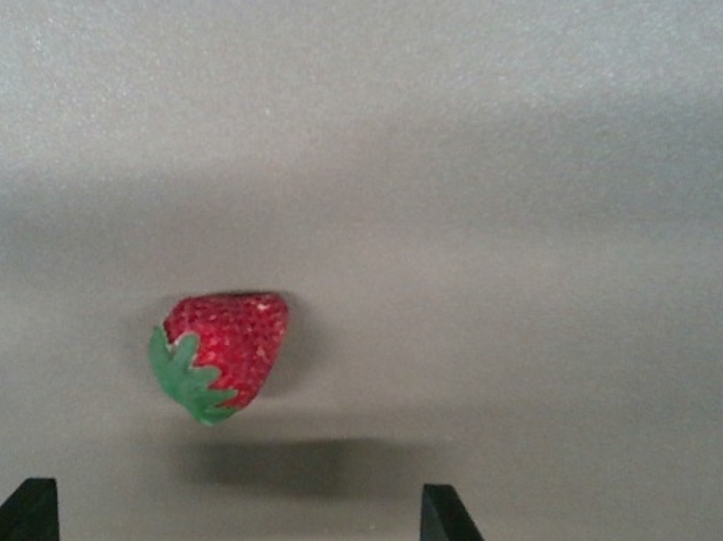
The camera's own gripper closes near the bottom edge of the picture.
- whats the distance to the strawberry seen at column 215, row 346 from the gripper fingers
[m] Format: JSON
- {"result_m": 0.051}
